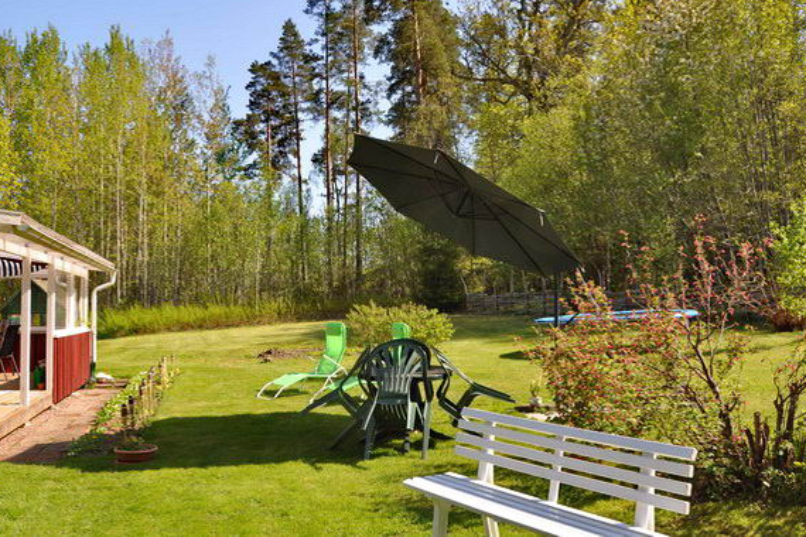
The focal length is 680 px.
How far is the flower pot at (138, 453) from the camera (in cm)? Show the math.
Opposite edges: (114, 457), (158, 450)
Physical span ≈ 36.0 cm
Span in pixels = sqrt((158 - 114)^2 + (457 - 450)^2) = 45 px
Distance from the camera = focal length * physical span / span in pixels = 680 * 36.0 / 45 = 544.0 cm
